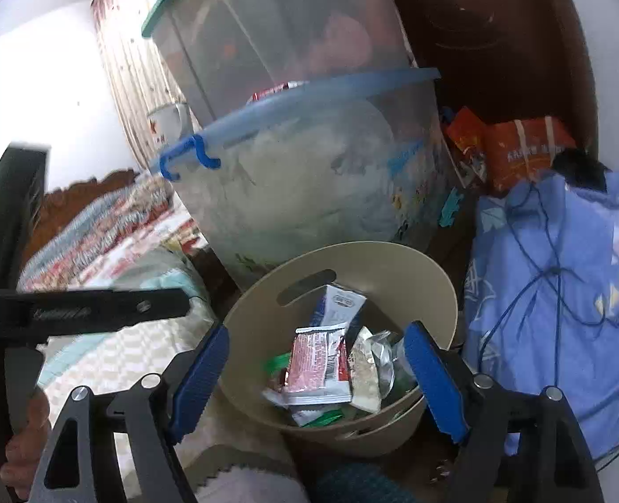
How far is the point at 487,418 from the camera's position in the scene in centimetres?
5.2

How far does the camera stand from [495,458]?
39mm

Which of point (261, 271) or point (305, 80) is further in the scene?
point (261, 271)

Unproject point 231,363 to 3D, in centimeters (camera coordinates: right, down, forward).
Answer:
(-7.4, 10.5, 23.6)

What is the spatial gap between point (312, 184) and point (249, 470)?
27.8cm

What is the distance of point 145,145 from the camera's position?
6.094 ft

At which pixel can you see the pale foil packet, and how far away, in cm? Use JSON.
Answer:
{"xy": [368, 364], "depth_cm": 22.6}

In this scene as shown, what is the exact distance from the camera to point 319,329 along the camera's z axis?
284 mm

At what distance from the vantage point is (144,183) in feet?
4.688

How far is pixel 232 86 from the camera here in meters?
0.357

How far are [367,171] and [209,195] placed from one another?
0.849 ft

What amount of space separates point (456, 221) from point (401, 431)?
597 millimetres

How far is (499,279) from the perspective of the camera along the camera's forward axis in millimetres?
351

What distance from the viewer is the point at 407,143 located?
409mm

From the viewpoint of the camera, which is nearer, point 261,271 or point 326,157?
point 326,157

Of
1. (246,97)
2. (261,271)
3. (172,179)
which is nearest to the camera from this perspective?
(246,97)

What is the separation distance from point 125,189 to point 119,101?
0.863 m

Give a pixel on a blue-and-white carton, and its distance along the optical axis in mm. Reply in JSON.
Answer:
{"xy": [339, 307], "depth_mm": 288}

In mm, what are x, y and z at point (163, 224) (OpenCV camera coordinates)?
(-665, -125, 1117)

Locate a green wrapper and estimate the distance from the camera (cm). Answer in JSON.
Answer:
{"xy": [323, 417], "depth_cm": 22.7}
